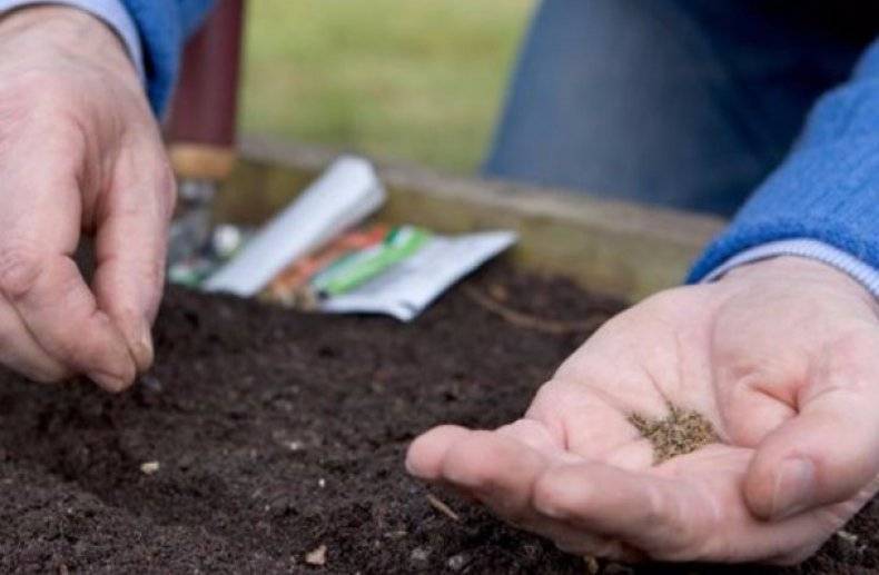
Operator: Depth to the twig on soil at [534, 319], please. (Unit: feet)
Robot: Roughly 5 feet.
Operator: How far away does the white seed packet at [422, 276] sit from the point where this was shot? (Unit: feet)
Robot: Roughly 5 feet.
